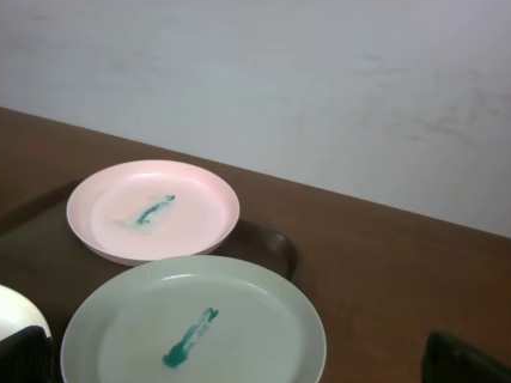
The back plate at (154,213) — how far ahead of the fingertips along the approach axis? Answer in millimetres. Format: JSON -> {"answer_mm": 336}
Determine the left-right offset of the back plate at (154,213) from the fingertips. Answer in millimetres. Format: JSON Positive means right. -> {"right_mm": -95}
